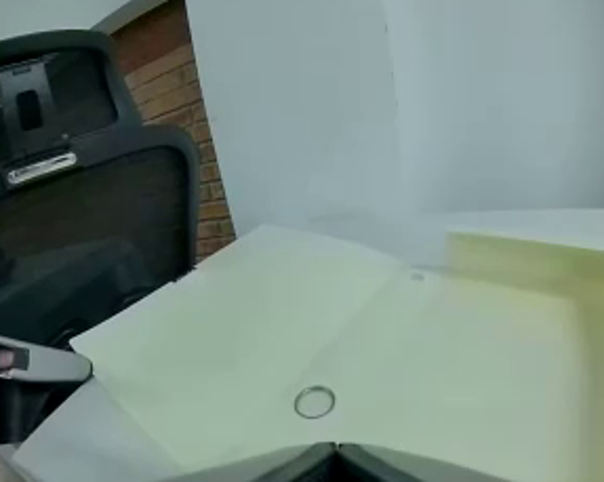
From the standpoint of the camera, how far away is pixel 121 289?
21.96 inches

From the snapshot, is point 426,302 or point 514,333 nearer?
point 514,333

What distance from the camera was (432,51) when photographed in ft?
2.094

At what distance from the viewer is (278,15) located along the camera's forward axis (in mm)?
569

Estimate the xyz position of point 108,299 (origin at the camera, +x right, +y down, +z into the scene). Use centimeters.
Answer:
(-35.6, 9.9, 54.0)

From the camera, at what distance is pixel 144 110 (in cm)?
93.9

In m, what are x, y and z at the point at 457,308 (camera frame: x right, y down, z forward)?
(0.147, 0.062, 0.274)

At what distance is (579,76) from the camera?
530 millimetres

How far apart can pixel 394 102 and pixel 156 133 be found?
1.355ft

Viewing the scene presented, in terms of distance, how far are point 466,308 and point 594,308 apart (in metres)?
0.119

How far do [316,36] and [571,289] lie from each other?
0.586m

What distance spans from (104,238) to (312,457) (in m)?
0.532

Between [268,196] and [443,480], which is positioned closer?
[443,480]

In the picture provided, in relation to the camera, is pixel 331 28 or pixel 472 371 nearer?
pixel 472 371

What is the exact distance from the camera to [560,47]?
527 millimetres

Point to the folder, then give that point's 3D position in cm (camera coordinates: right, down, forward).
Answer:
(407, 346), at (8.7, 8.7, 24.5)

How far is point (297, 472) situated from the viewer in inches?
3.12

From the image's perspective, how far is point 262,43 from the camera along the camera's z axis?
599mm
